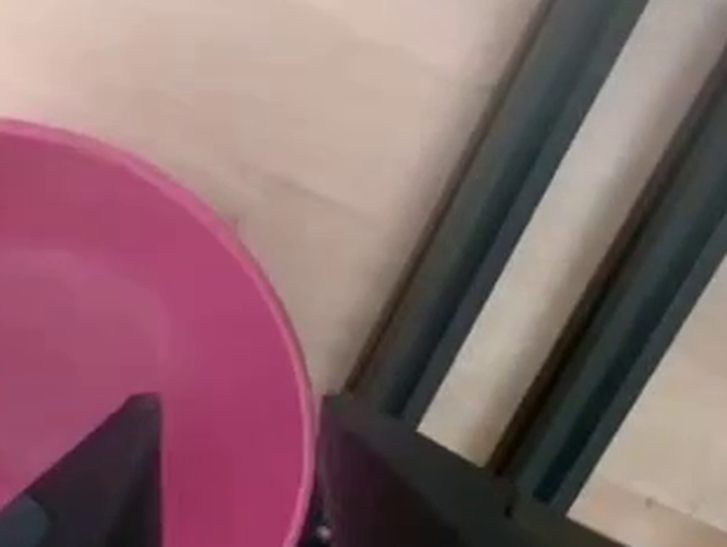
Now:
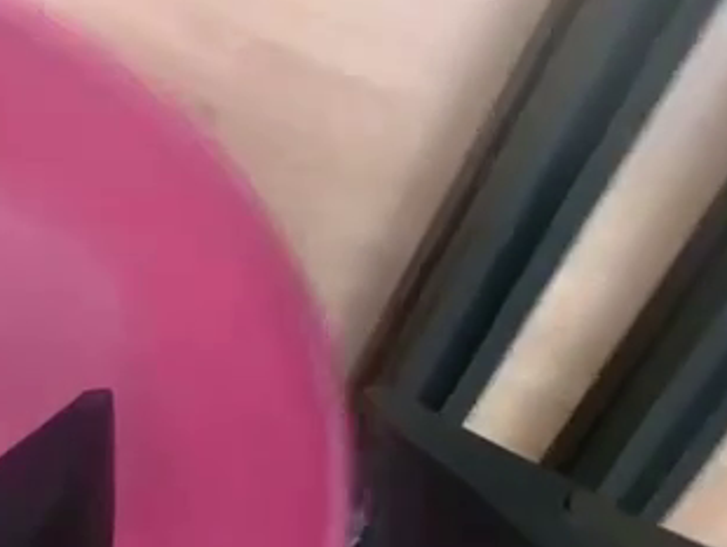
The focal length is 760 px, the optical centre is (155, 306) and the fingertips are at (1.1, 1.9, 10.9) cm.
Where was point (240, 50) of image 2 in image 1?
[265, 184]
